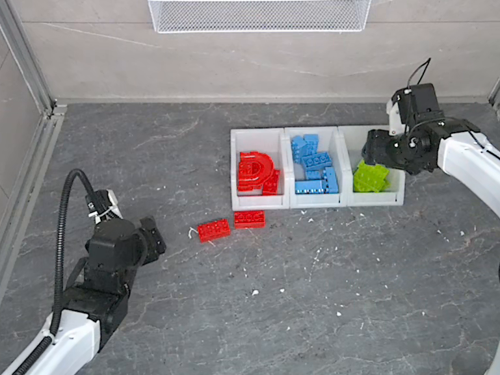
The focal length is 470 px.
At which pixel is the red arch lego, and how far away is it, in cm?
(257, 171), 103.5 cm
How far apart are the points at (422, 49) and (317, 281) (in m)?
0.61
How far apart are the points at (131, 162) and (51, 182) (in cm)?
18.3
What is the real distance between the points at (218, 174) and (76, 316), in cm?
54.2
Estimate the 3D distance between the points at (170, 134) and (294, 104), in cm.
32.8
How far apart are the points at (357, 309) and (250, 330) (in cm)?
20.7
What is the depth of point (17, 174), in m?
1.16
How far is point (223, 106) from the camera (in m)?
1.23
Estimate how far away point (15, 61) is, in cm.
112.2
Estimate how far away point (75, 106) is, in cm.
123.0
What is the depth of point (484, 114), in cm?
123.4
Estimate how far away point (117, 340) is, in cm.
85.5
